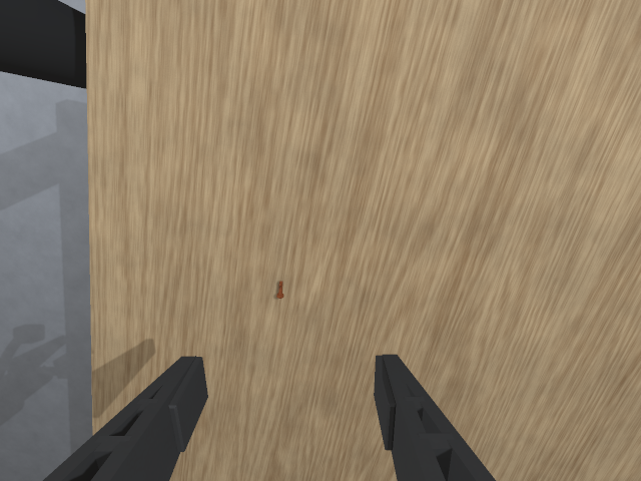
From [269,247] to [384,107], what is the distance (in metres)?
0.174

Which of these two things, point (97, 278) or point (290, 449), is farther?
point (290, 449)

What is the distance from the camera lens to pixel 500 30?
27.5 centimetres

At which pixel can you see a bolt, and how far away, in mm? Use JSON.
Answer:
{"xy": [279, 293], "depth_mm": 347}

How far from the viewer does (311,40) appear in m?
0.280

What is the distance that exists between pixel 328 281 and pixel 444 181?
15.4 centimetres

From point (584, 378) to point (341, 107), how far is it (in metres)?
0.412

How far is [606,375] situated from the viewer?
376 millimetres

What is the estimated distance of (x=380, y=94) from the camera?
29.2cm

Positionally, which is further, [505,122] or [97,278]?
[97,278]

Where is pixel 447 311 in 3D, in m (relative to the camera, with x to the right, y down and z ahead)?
(0.139, 0.077, 0.355)

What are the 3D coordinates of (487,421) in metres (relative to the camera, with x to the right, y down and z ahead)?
(0.206, 0.223, 0.400)

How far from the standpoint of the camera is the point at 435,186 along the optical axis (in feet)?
1.034

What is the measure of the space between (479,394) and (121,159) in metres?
0.470

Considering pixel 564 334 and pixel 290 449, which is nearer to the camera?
pixel 564 334

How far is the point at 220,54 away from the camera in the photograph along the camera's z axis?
0.934ft

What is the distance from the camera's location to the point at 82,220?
96.5 centimetres

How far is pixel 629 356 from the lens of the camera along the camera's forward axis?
1.205ft
